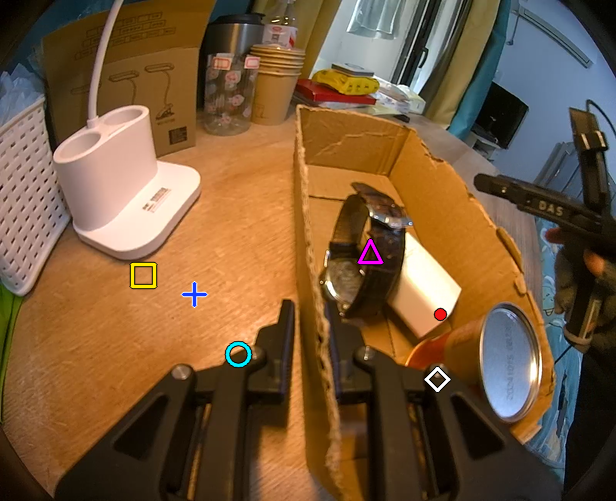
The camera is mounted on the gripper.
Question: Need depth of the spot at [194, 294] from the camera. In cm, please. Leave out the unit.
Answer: 12.9

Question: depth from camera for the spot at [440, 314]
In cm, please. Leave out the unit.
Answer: 11.2

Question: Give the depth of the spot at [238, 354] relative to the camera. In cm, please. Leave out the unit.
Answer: 7.6

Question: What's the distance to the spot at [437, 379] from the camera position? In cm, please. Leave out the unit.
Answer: 6.1

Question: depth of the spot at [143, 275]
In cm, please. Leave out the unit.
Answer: 12.6

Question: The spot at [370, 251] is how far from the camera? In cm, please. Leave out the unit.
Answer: 10.7

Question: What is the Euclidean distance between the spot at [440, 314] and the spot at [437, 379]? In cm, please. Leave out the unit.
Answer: 6.0

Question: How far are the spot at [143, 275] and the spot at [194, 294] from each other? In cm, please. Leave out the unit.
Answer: 4.0

